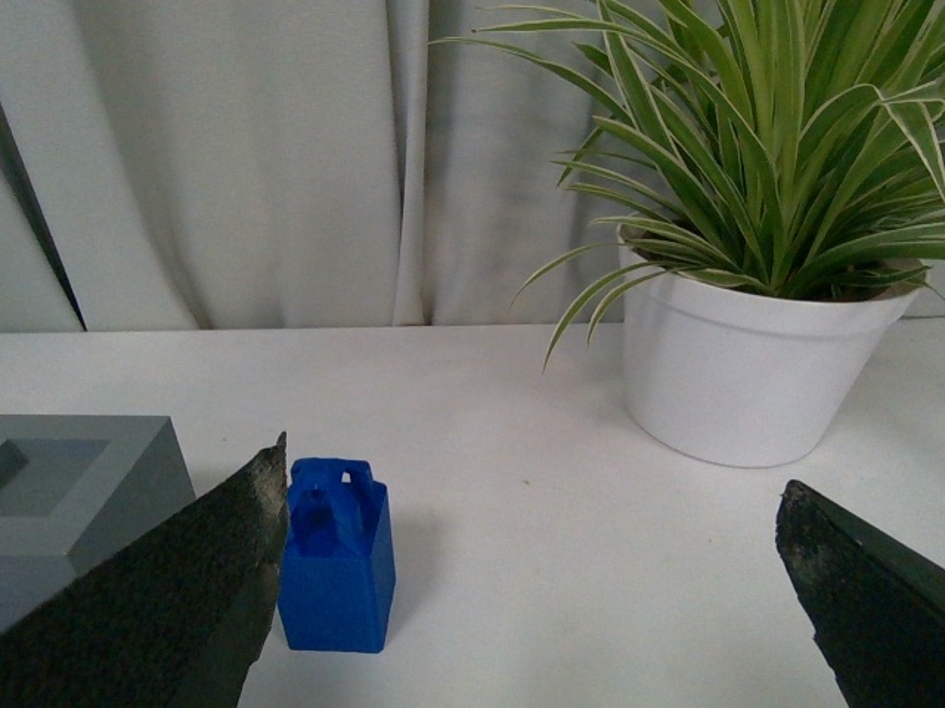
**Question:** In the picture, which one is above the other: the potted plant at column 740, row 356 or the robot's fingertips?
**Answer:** the potted plant at column 740, row 356

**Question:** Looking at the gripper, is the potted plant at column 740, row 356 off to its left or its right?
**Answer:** right

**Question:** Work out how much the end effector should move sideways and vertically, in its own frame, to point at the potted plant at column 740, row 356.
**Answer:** right 5.8 in; down 3.9 in

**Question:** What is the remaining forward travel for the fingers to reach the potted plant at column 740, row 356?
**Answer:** 8.8 in

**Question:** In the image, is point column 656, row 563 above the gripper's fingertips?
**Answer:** no

